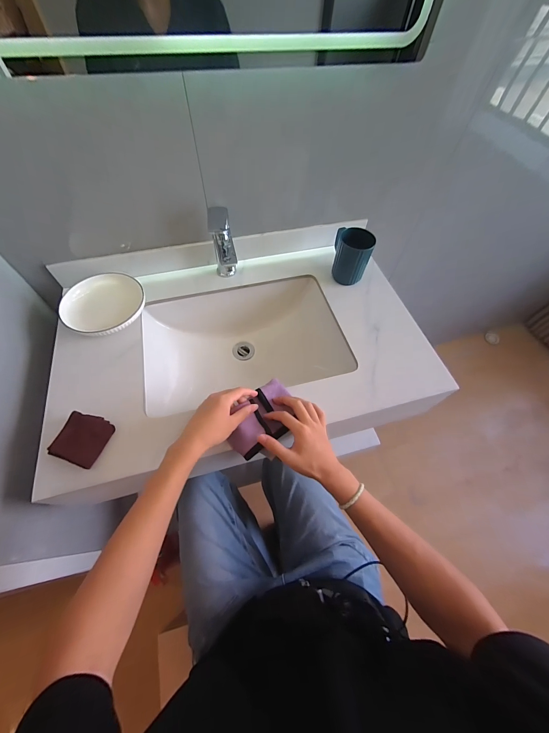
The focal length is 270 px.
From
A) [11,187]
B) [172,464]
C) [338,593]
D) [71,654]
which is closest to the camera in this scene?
[71,654]

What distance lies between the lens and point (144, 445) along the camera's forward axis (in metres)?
0.51

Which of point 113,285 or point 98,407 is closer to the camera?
point 98,407

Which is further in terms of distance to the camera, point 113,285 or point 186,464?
point 113,285

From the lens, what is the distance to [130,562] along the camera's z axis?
13.03 inches

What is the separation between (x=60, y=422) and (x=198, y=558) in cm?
40.3

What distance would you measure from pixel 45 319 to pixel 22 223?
0.20 meters

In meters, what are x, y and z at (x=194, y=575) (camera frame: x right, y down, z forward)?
(-0.170, 0.447, 0.581)

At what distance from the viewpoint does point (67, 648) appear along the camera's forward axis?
270mm

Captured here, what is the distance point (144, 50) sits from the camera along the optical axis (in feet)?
1.33

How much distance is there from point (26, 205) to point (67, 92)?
0.23 m

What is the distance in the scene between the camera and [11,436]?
0.52m

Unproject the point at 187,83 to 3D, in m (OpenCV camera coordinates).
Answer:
(-0.141, -0.461, 0.443)

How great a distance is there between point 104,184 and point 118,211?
0.196 ft

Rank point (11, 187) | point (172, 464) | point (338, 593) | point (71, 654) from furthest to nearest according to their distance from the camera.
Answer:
point (11, 187) → point (338, 593) → point (172, 464) → point (71, 654)

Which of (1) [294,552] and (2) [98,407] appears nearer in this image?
(2) [98,407]

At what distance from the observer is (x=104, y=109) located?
22.87 inches

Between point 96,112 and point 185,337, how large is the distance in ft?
1.65

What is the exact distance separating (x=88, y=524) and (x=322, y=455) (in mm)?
558

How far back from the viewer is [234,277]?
72.0cm

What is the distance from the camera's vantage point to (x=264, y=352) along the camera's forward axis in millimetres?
761

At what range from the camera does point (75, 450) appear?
0.46 meters

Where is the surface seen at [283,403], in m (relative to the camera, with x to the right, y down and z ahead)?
(0.016, 0.068, 0.502)
